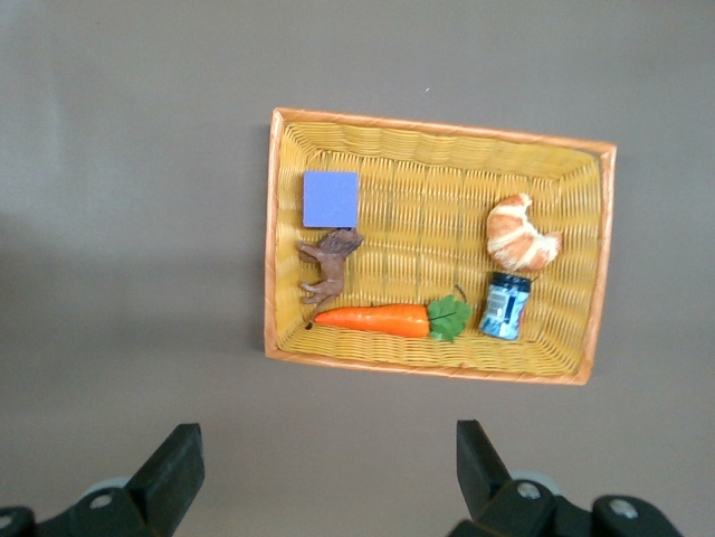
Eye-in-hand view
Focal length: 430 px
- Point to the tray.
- (270, 224)
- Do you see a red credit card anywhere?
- No.
